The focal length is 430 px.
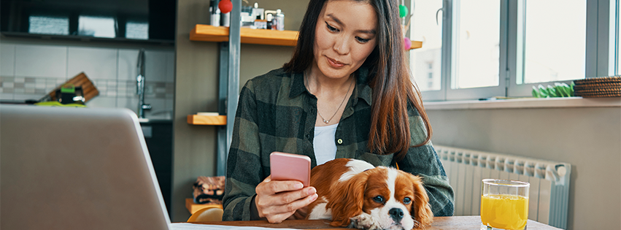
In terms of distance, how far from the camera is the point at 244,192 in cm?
104

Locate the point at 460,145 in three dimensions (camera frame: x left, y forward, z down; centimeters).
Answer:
(-90, 260, 19)

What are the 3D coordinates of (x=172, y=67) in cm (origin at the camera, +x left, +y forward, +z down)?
(128, 400, -44)

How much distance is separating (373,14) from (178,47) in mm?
1865

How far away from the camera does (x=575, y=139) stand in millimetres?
1777

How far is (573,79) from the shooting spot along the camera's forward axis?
2014 millimetres

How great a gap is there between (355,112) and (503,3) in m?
1.76

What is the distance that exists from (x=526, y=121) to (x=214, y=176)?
1802mm

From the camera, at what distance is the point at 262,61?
277 centimetres

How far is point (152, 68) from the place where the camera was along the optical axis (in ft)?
13.1

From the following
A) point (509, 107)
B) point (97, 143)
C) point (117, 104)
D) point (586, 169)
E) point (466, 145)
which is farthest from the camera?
point (117, 104)

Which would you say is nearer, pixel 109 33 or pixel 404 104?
pixel 404 104

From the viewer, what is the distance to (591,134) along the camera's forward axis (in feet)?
5.57

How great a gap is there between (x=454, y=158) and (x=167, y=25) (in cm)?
273

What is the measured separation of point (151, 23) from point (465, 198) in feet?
9.76

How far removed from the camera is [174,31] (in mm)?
3854

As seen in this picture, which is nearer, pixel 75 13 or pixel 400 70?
pixel 400 70

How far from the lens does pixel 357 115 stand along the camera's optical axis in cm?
114

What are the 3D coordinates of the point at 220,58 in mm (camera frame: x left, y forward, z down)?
(559, 2678, -350)

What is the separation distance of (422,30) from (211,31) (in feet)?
6.07

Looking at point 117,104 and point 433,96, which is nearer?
point 433,96

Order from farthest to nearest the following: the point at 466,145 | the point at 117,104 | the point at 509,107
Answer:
the point at 117,104
the point at 466,145
the point at 509,107

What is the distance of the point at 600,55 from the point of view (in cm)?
184
